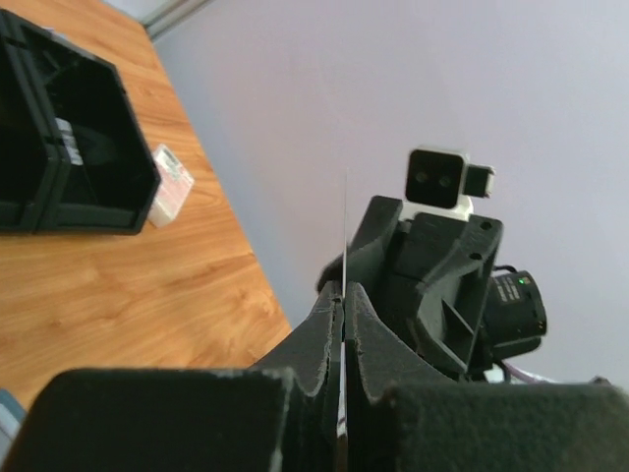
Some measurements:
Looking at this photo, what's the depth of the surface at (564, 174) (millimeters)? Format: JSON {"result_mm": 652}
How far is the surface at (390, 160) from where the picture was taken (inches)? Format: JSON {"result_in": 28.6}
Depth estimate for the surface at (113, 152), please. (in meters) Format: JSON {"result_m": 0.469}
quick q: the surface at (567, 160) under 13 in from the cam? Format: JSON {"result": false}
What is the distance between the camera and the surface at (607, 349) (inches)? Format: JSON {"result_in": 26.0}
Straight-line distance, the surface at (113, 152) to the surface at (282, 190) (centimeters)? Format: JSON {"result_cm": 35.3}
